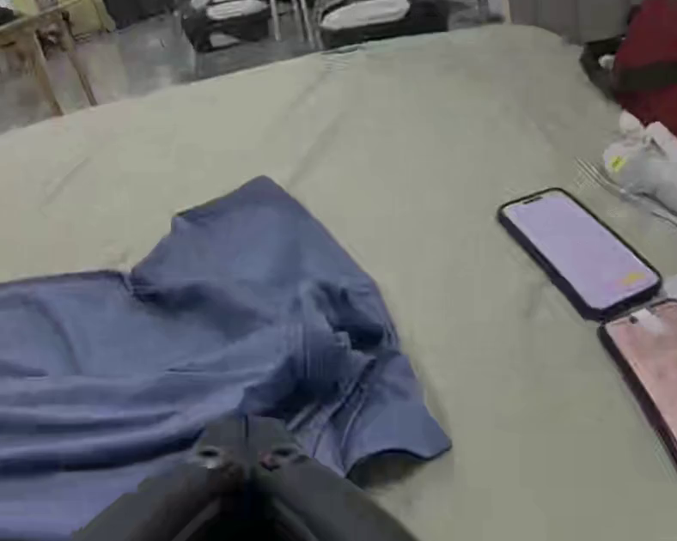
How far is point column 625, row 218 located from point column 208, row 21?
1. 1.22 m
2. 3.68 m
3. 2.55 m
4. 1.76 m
2.
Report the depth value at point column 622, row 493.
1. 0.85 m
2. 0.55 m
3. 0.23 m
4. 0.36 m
3.
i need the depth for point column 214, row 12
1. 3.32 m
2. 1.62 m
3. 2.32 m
1.
